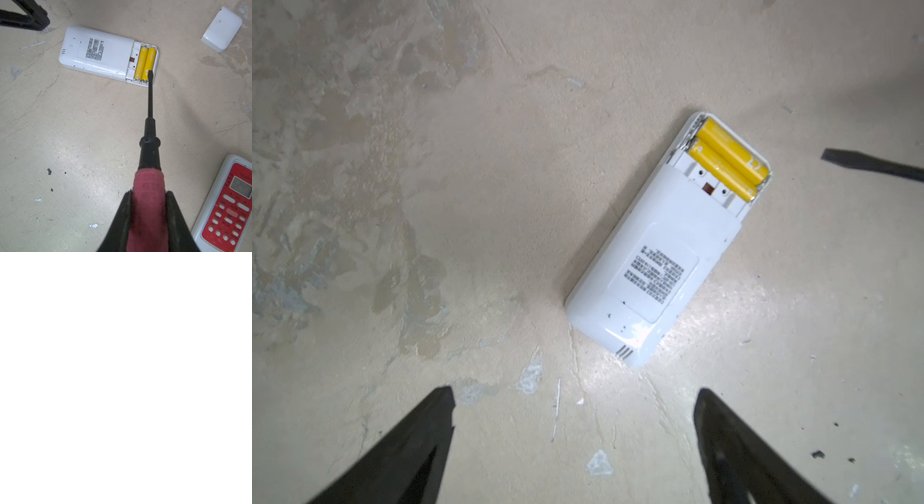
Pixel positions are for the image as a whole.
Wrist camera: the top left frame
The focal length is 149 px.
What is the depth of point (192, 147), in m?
0.203
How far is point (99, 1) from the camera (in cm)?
21.9
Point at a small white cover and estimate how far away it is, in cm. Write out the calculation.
Position in the image: (221, 28)
Endpoints: (211, 22), (233, 37)
Apparent size = √((233 − 211)² + (37 − 22)²) = 27 px
True size ≈ 3.6 cm
Depth = focal length × true size / apparent size = 149 × 3.6 / 27 = 19.9 cm
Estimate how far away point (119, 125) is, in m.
0.204
